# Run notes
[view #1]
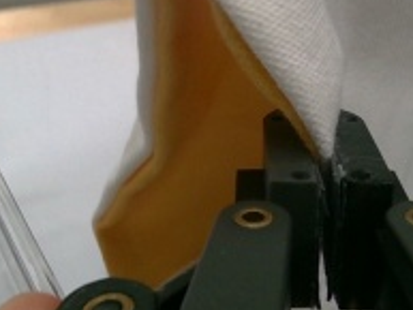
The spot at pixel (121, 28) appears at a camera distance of 415 millimetres.
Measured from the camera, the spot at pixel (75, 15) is 462 millimetres away.
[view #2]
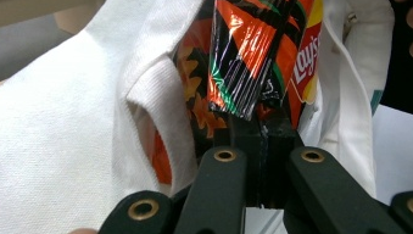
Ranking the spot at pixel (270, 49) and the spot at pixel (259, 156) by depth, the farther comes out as the spot at pixel (270, 49).
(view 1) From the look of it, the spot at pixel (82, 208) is 264 millimetres from the camera.
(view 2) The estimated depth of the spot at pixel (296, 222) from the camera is 74 millimetres.
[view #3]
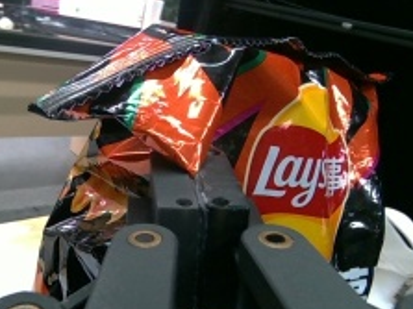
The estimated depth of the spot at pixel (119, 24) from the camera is 2124 millimetres.
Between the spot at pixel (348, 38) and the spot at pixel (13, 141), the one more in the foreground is the spot at pixel (348, 38).
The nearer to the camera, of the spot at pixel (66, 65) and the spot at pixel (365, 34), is the spot at pixel (365, 34).
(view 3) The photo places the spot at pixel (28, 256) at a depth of 436 millimetres.
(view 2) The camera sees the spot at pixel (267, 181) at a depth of 86 millimetres.
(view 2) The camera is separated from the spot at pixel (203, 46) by 132 millimetres.
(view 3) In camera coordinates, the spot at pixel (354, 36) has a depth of 1248 millimetres.
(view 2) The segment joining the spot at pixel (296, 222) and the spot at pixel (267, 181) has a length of 16 millimetres.
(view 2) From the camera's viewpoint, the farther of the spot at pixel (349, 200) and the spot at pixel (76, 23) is the spot at pixel (76, 23).
